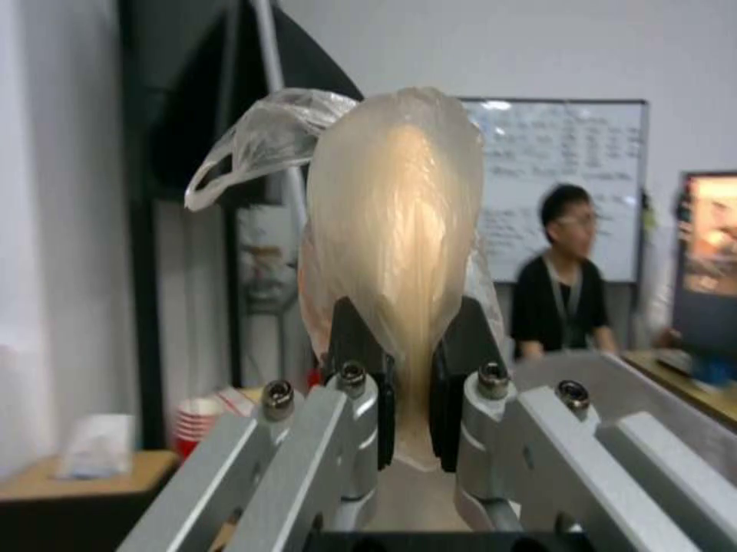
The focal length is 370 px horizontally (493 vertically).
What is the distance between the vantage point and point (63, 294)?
65.7 centimetres

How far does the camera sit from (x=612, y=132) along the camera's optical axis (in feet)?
7.65

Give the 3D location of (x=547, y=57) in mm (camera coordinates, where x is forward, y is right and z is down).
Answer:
(2343, 1128, -1052)

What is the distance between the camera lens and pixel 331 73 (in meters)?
1.12

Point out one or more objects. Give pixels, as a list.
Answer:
- bag (395, 244)

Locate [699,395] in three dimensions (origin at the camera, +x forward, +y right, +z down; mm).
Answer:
(1091, 974, 260)

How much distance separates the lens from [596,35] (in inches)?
91.09

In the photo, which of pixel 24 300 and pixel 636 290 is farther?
pixel 636 290

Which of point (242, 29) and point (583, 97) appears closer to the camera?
point (242, 29)

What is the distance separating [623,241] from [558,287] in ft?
3.85

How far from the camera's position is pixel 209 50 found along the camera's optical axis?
0.83 meters

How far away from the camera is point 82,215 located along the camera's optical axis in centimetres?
69.5

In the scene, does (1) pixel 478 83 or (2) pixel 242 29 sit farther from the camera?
(1) pixel 478 83

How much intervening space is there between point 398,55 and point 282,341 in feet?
5.12

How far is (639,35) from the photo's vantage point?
7.541 feet

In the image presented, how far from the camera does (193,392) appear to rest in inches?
42.81

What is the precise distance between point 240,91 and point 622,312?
2.58 metres

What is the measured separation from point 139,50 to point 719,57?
10.261ft
